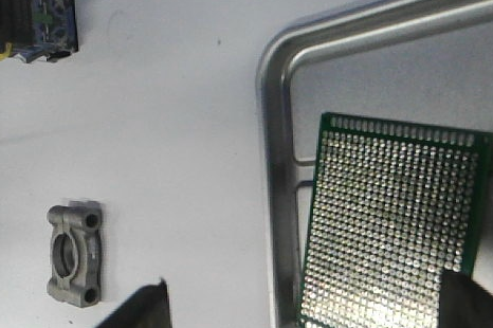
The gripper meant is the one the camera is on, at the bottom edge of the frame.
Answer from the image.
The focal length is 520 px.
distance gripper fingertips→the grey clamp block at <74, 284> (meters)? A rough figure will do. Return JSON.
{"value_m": 0.21}
